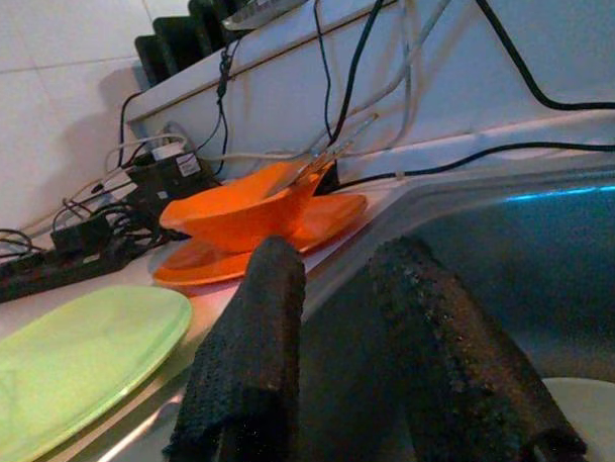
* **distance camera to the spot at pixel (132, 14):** 85.6 centimeters
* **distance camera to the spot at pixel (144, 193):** 68.8 centimeters
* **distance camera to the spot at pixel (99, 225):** 55.1 centimeters
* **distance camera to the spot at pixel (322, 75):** 51.4 centimeters
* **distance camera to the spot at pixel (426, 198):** 40.6 centimeters
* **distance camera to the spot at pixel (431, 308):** 7.0 centimeters
